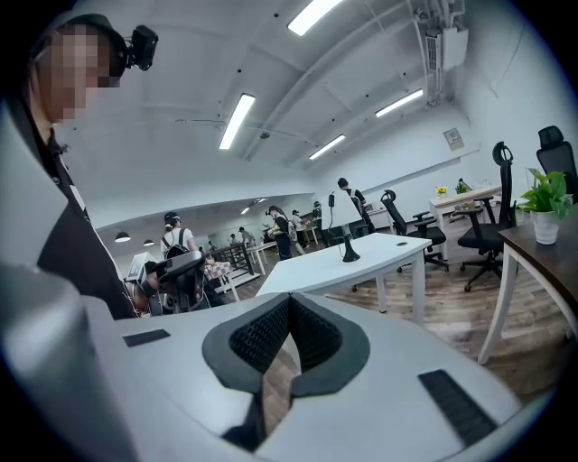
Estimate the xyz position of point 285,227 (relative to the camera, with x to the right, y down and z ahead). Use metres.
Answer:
(-0.079, 0.020, 2.494)

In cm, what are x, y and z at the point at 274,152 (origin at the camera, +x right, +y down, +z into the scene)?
(-51.8, -238.1, 410.6)

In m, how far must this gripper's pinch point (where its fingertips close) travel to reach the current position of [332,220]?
0.574

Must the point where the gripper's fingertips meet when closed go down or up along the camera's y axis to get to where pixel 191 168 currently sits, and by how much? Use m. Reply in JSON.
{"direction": "up", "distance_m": 1.582}

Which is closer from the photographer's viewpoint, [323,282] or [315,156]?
[323,282]

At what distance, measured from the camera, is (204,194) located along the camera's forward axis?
3191 millimetres

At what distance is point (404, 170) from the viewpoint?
10.079ft

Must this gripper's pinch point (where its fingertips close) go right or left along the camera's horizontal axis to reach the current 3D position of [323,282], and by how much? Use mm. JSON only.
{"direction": "right", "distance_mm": 153}

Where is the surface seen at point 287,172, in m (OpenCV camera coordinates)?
(-0.093, -1.993, 4.876)

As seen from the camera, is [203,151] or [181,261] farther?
[203,151]

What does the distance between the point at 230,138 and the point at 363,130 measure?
3684 mm

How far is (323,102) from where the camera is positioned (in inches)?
95.71

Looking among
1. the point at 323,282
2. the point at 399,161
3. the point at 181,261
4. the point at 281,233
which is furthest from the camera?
the point at 399,161

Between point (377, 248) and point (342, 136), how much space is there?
3377 millimetres

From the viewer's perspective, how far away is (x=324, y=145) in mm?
3363

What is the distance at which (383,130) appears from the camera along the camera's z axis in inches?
123.31

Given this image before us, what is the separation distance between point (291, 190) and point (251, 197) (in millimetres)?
1572

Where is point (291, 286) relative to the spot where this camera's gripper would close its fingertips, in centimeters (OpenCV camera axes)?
(1.2, 22.8, 50.8)

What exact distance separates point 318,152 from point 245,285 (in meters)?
4.020

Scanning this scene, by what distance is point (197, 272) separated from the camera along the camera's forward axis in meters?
0.246

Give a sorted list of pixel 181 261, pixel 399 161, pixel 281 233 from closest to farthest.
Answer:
pixel 181 261 → pixel 281 233 → pixel 399 161

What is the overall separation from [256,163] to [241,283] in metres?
3.587

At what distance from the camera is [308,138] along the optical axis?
3.734m

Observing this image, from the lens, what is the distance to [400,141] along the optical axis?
2883 millimetres

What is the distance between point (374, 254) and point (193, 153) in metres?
4.362

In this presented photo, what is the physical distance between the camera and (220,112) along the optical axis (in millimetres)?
2104

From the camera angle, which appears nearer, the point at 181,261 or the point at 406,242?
the point at 181,261
